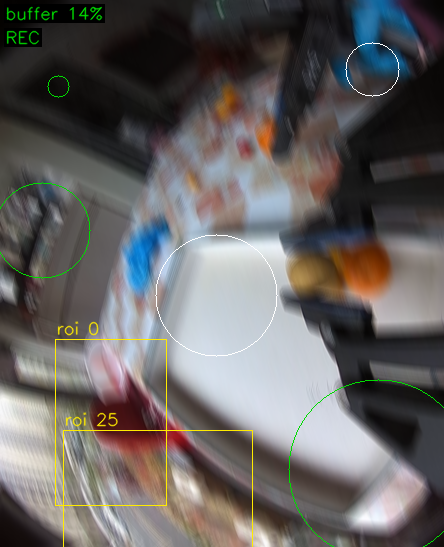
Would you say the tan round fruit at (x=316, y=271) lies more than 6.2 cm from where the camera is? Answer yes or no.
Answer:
yes
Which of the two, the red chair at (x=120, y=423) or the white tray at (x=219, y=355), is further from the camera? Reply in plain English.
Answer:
It would be the red chair.
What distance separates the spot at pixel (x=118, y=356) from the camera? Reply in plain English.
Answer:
It's roughly 40.9 cm from the lens.
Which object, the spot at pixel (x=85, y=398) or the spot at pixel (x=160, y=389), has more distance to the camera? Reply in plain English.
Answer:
The spot at pixel (x=85, y=398) is further away.
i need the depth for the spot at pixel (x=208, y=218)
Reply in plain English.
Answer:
That's 31.7 cm.
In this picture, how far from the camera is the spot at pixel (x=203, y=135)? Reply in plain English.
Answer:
About 47.0 cm from the camera.
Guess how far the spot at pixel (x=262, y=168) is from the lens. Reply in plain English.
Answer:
Roughly 27.0 cm.
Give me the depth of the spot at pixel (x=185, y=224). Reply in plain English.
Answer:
That's 36.2 cm.
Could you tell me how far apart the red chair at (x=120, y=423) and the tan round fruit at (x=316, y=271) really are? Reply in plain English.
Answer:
Close to 93.8 cm.
